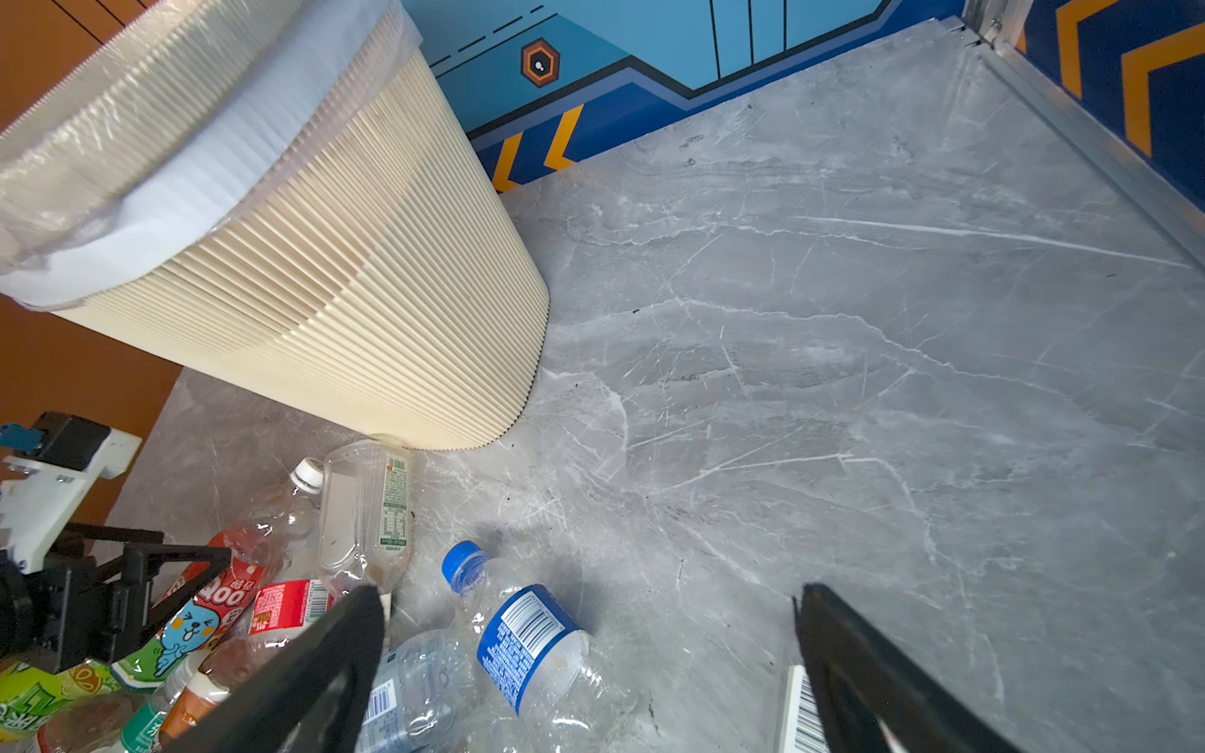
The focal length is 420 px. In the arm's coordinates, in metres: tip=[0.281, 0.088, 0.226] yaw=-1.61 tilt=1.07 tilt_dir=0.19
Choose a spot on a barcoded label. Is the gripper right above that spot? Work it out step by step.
Barcoded label: pixel (529, 623)
Going straight down, the gripper lands at: (714, 630)
Gap right in the picture: about -0.101 m
Gap up in the picture: about 0.004 m
Picture right, in the arm's axes = (cos(yaw), sin(yaw)) = (cos(-1.61), sin(-1.61)) = (-0.039, -0.999)
Picture up, in the arm's axes = (-sin(yaw), cos(yaw)) = (0.999, -0.039)
Move = gap right * picture right + gap up * picture up = -0.101 * (-0.039, -0.999) + 0.004 * (0.999, -0.039) = (0.008, 0.101) m
Goal = tip + move = (0.281, 0.088) + (0.008, 0.101) = (0.289, 0.189) m
Length of the move = sqrt(0.008^2 + 0.101^2) = 0.101 m
Lined up (within 0.02 m)? 0.101 >= 0.02, so no
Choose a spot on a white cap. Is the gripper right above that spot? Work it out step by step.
White cap: pixel (307, 474)
Going straight down, the gripper lands at: (714, 630)
Gap right in the picture: about -0.362 m
Gap up in the picture: about 0.128 m
Picture right, in the arm's axes = (cos(yaw), sin(yaw)) = (cos(-1.61), sin(-1.61)) = (-0.039, -0.999)
Picture up, in the arm's axes = (-sin(yaw), cos(yaw)) = (0.999, -0.039)
Move = gap right * picture right + gap up * picture up = -0.362 * (-0.039, -0.999) + 0.128 * (0.999, -0.039) = (0.142, 0.357) m
Goal = tip + move = (0.281, 0.088) + (0.142, 0.357) = (0.423, 0.445) m
Length of the move = sqrt(0.142^2 + 0.357^2) = 0.384 m
Lined up (within 0.02 m)? 0.384 >= 0.02, so no
